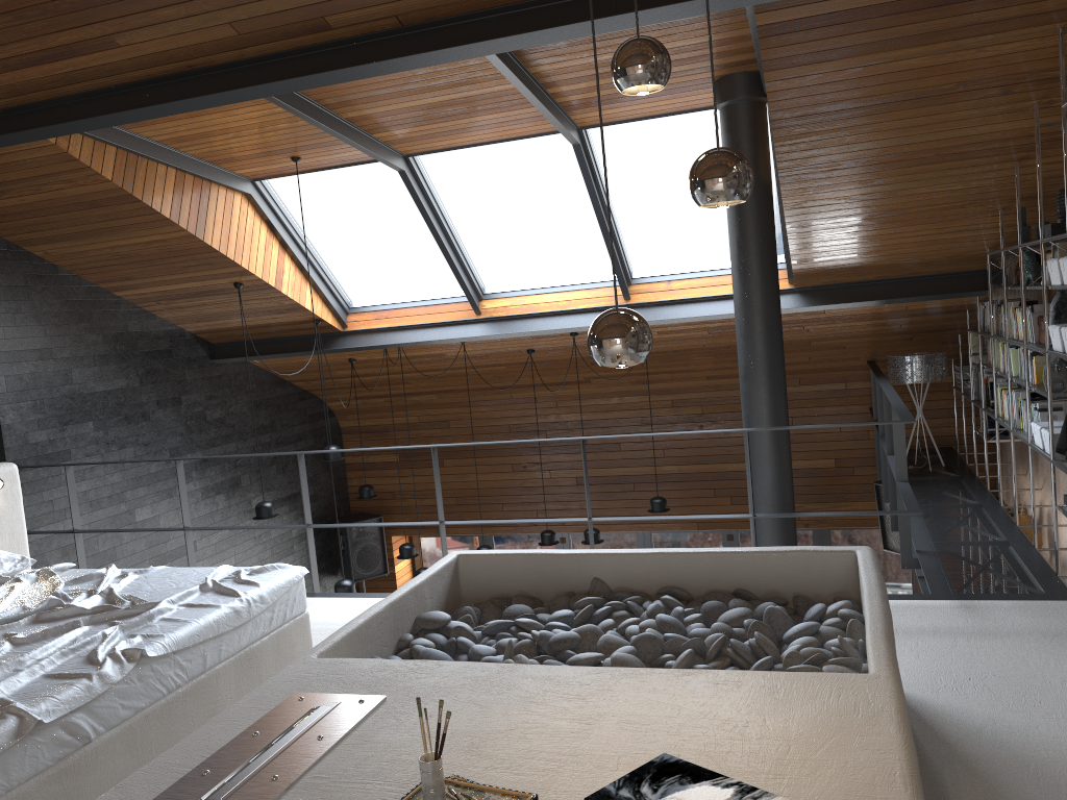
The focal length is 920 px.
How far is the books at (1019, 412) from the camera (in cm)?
592.8
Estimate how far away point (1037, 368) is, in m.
5.454
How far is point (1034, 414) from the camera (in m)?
5.673
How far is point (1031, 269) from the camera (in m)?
5.385
